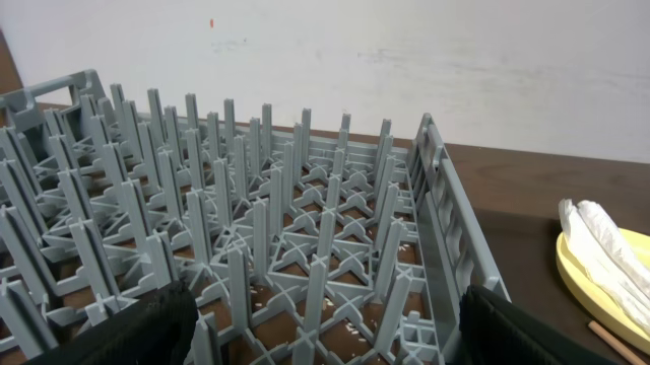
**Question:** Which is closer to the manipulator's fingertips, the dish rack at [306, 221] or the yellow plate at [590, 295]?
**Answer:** the dish rack

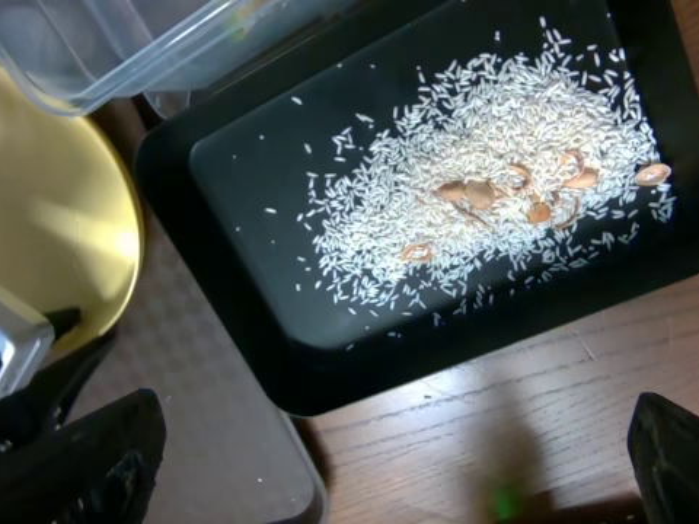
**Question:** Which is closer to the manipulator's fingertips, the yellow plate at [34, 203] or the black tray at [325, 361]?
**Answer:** the black tray

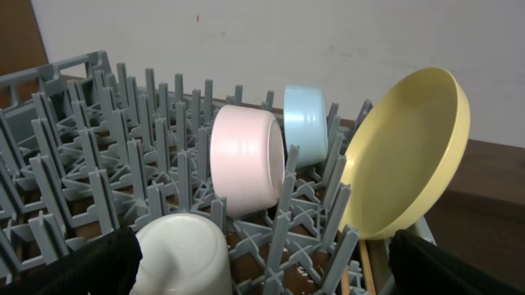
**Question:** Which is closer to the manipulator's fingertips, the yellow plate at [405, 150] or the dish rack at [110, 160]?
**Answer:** the yellow plate

